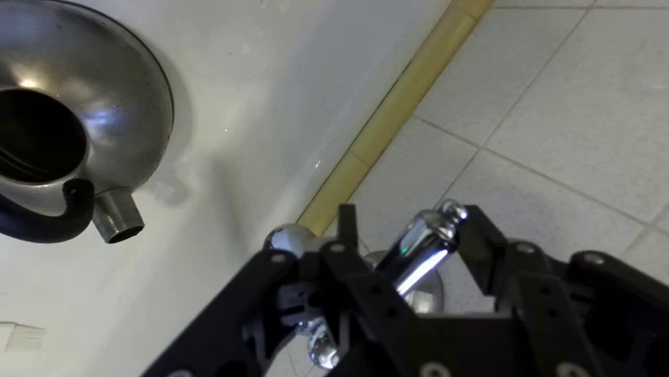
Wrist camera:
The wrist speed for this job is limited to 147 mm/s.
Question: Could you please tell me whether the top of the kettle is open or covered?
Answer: Open, with no lid on

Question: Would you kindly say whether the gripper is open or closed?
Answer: The gripper is open, with its fingers apart.

Question: What is the distance between the spot at 489,354 and the kettle located at 130,104, measured point to point, in centimetres?
Answer: approximately 33.4 cm

Question: Estimate the distance between the camera and the spot at 621,115. Measure in centimetres.
Answer: approximately 19.9 cm

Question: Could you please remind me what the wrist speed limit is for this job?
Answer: 147 mm/s

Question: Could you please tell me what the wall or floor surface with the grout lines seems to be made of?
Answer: It seems to be made of pale ceramic tiles.

Question: From this vantage point, how far off is the chrome tap handle located at 418,253, in centimetres?
Answer: approximately 14.9 cm

